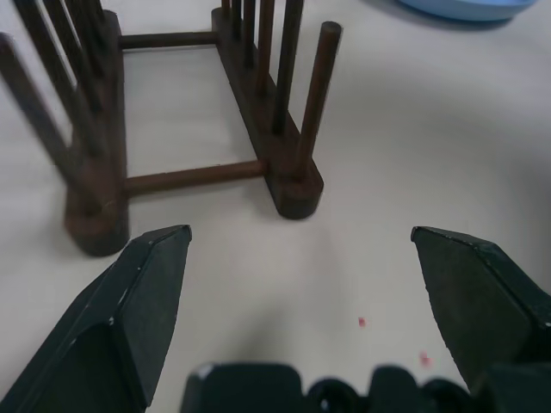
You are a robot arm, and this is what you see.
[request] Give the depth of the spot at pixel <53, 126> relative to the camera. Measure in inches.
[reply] Approximately 4.6in.
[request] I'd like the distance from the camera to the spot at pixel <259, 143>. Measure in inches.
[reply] 7.5in, roughly.
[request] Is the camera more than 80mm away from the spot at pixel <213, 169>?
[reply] yes
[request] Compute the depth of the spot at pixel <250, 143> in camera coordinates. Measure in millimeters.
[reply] Close to 211mm.
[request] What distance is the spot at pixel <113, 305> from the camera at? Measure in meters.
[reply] I'd say 0.061m.
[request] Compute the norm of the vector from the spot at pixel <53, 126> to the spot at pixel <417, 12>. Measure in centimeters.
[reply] It comes to 35.1cm.
